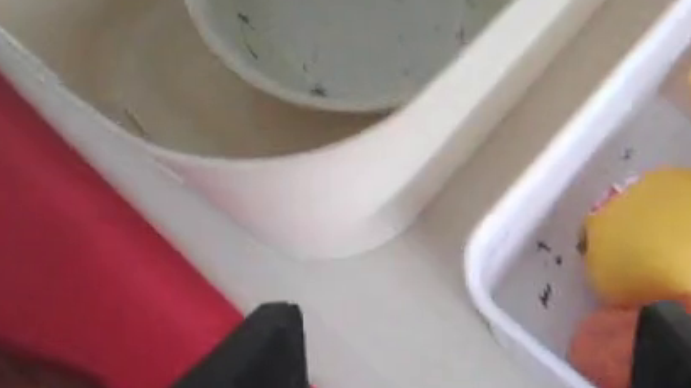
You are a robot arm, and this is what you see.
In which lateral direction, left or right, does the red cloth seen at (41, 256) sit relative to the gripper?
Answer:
left
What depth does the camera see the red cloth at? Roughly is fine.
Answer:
31 cm
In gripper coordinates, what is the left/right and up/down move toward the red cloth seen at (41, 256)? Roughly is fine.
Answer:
left 16 cm and down 8 cm
